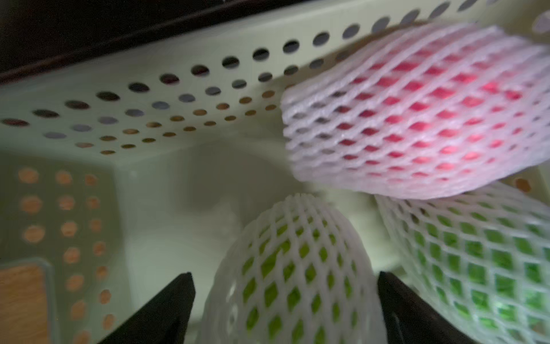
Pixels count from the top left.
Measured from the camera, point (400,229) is 123 millimeters away.
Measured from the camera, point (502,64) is 69 millimeters away.
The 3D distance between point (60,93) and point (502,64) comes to 170 millimeters.
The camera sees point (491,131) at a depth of 73 millimeters.
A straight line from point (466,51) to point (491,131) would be 30 millimeters long.
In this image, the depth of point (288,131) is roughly 92 millimeters.
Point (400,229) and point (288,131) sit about 94 millimeters from each other.
